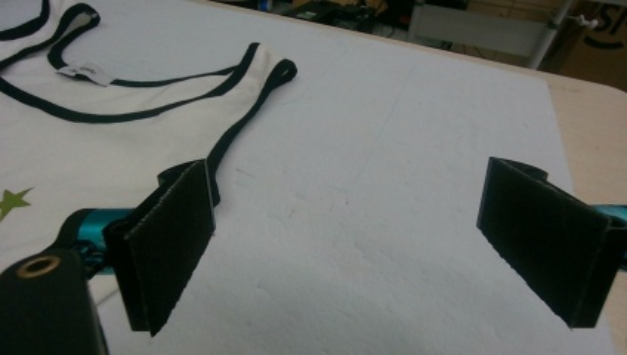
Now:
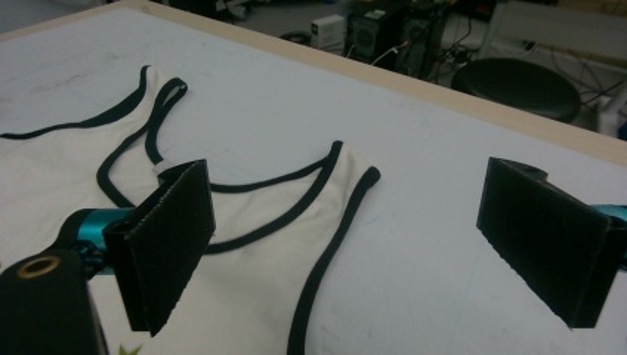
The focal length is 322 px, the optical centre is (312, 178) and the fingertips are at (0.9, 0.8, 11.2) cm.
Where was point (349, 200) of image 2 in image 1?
[265, 84]
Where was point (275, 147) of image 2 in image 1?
[193, 56]
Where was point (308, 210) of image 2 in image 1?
[226, 94]
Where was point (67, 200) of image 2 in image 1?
out of view
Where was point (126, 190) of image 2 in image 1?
[24, 86]
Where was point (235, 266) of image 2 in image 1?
[147, 127]
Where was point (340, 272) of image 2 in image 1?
[256, 134]
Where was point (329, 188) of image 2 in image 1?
[247, 79]
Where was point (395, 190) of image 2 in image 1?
[311, 81]
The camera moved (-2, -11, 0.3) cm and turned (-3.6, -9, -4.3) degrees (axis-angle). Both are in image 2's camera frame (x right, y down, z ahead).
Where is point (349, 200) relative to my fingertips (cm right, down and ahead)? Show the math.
In image 1: (265, 84)
Lens distortion: small
Without the rotation = (265, 84) rotated by (3.6, 9, 4.3) degrees = (323, 61)
Disparity in y = 61 − 200 = -139 px
Pixels from centre = 61 − 178 = -117 px
Depth = (focal length × move down − pixels from centre × move ahead) ÷ disparity = (322 × (-11) − (-117) × 0.3) ÷ (-139) = (-3542 − (-35.1)) ÷ (-139) = -3506.9 ÷ (-139) = 25.2 cm
Right of the camera = (x − centre x) × depth ÷ focal length = (349 − 312) × 25.2 ÷ 322 = 2.9 cm
Down from the camera = (y − centre y) × depth ÷ focal length = (200 − 178) × 25.2 ÷ 322 = 1.7 cm
From the fingertips = (right, down, depth) − fingertips = (2.9, 1.7, 25.2) − (0.9, 0.8, 11.2) = (2.0, 0.9, 14.0) cm
If I closed now, would that point be between the fingertips? no
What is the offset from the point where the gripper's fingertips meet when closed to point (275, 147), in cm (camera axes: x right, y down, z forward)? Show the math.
In image 1: (193, 56)
Lens distortion: small
Without the rotation = (193, 56) rotated by (3.6, 9, 4.3) degrees = (255, 31)
Disparity in y = 31 − 147 = -116 px
Pixels from centre = 31 − 178 = -147 px
Depth = (focal length × move down − pixels from centre × move ahead) ÷ disparity = (322 × (-11) − (-147) × 0.3) ÷ (-116) = (-3542 − (-44.1)) ÷ (-116) = -3497.9 ÷ (-116) = 30.2 cm
Right of the camera = (x − centre x) × depth ÷ focal length = (275 − 312) × 30.2 ÷ 322 = -3.5 cm
Down from the camera = (y − centre y) × depth ÷ focal length = (147 − 178) × 30.2 ÷ 322 = -2.9 cm
From the fingertips = (right, down, depth) − fingertips = (-3.5, -2.9, 30.2) − (0.9, 0.8, 11.2) = (-4.4, -3.7, 19.0) cm
If I closed now, would that point be between the fingertips? no
